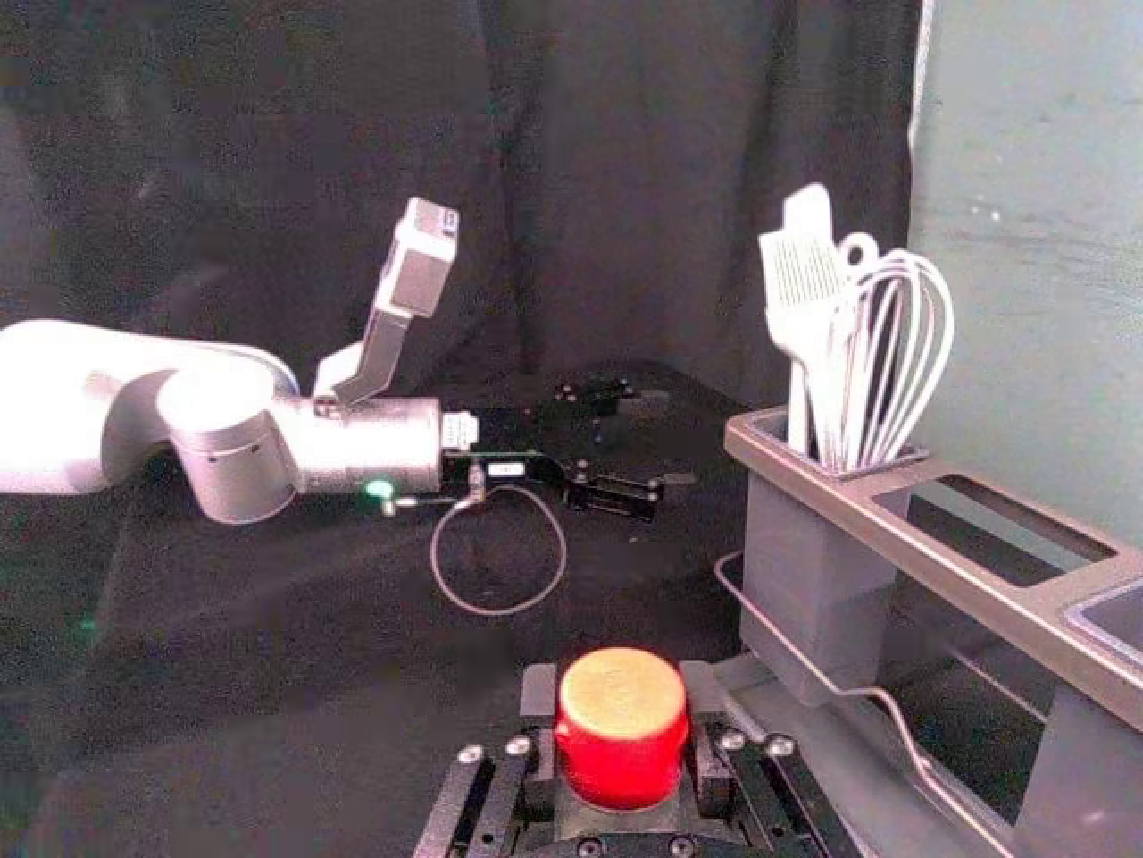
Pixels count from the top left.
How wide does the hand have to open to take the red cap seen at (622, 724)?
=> Edge to edge, the red cap seen at (622, 724) spans 26 millimetres.
